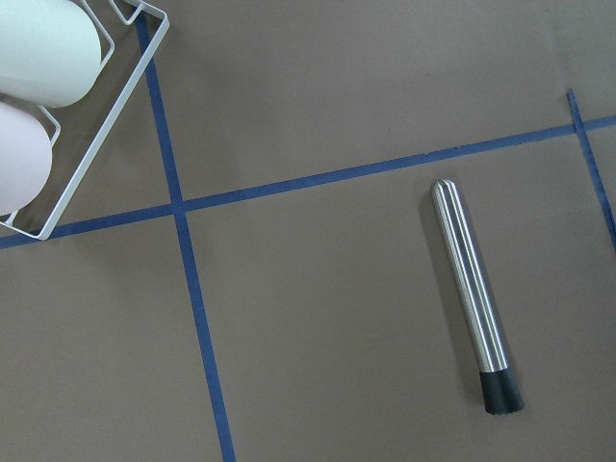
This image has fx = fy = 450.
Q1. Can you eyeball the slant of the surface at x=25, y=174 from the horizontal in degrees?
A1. 73 deg

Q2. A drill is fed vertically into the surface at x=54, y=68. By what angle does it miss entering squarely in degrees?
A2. 72 deg

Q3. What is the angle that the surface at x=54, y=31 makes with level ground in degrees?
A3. 62 deg

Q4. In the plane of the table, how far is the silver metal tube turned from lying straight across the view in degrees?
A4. 77 deg

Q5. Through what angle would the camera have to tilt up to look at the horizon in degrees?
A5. 79 deg

